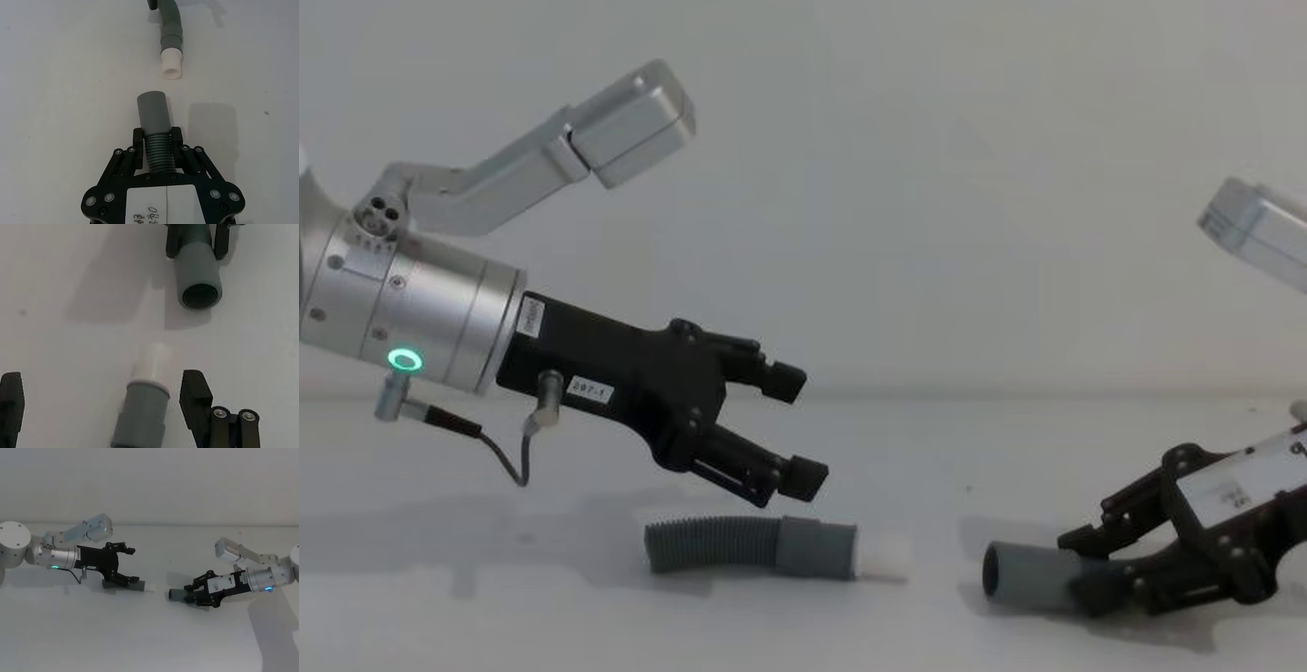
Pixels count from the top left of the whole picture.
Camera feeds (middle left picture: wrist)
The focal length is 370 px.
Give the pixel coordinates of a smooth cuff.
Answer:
(145, 415)

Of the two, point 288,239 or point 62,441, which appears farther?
point 288,239

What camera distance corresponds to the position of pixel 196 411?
0.509 ft

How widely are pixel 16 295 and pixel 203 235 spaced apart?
142 millimetres

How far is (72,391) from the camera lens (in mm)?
214

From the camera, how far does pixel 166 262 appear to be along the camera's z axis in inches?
11.32

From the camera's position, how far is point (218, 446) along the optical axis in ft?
0.450

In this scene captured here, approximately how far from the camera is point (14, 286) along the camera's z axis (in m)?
0.278

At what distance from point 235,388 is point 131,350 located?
0.213ft

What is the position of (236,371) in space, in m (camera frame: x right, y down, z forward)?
(0.049, 0.020, 0.221)

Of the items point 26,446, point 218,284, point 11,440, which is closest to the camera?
point 11,440

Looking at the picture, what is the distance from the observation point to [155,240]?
0.306m

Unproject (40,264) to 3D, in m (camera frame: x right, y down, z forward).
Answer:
(-0.088, -0.058, 0.293)

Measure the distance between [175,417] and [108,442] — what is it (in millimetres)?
40

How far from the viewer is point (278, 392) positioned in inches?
8.35

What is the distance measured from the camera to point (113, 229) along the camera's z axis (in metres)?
0.319

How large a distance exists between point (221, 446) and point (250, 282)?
15.8 centimetres

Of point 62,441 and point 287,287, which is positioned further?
point 287,287
